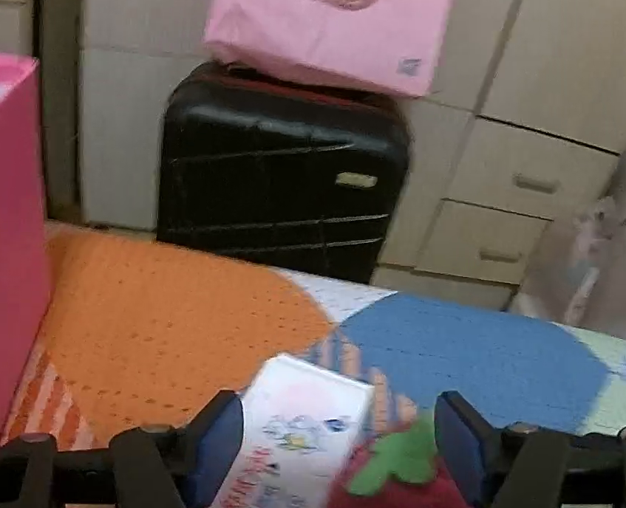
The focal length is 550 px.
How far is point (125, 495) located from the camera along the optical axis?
75 millimetres

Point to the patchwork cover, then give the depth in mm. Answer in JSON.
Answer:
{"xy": [180, 321], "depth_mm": 234}

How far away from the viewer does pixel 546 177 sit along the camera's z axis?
3.326ft

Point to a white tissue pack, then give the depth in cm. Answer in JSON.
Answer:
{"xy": [287, 454], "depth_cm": 17.2}

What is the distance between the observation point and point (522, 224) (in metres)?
1.085

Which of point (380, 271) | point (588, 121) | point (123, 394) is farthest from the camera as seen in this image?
point (380, 271)

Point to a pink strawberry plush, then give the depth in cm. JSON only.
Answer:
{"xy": [402, 491], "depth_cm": 15.6}

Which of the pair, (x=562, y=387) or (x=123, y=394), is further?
(x=562, y=387)

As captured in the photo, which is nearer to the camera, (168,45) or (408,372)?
(408,372)

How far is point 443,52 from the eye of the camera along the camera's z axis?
85.7 cm

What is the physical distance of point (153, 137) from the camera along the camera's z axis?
0.948m

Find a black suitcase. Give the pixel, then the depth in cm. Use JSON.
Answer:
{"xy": [284, 166], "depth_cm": 72.8}

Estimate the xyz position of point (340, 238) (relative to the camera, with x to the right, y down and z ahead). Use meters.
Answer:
(0.039, -0.023, 0.796)

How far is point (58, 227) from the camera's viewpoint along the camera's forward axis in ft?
0.854

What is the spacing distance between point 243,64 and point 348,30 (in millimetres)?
163

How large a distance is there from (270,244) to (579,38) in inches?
25.19

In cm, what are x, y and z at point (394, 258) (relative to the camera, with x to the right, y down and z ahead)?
(16.9, 0.9, 113.7)

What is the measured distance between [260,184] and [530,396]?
1.819ft

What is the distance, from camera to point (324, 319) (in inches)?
10.03

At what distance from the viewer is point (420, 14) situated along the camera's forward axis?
2.281ft

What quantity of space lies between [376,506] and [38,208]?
164 mm

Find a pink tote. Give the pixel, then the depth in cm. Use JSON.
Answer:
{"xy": [335, 4], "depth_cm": 69.0}
